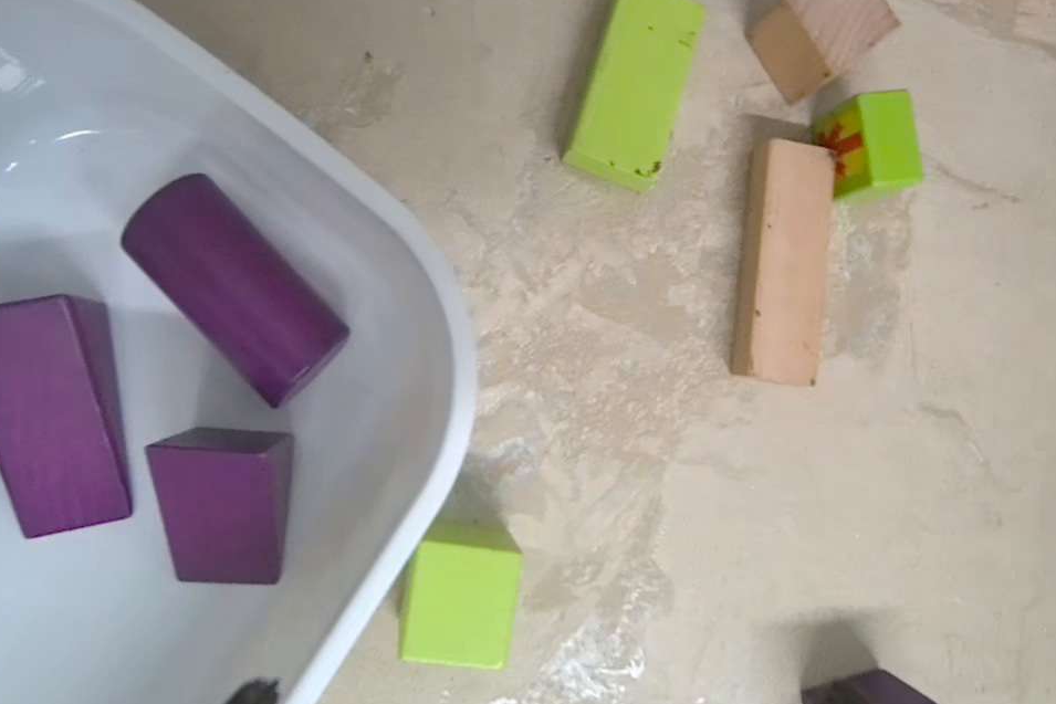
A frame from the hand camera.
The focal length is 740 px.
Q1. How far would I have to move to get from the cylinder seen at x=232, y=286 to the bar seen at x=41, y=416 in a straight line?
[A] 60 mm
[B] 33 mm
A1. A

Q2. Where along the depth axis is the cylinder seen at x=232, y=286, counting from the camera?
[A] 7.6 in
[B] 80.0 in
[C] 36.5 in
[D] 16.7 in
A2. A

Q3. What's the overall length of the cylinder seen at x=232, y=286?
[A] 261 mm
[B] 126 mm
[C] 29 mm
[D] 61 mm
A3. D

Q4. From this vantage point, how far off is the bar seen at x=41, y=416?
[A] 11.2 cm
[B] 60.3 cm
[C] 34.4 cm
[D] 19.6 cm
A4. D

